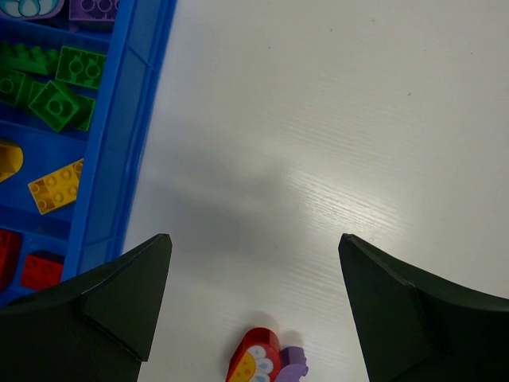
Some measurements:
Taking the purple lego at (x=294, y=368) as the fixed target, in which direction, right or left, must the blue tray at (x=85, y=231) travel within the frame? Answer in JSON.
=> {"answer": "right"}
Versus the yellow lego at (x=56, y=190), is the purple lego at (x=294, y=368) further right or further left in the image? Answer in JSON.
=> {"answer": "right"}
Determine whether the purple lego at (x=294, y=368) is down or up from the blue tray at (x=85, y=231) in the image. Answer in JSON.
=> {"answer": "down"}
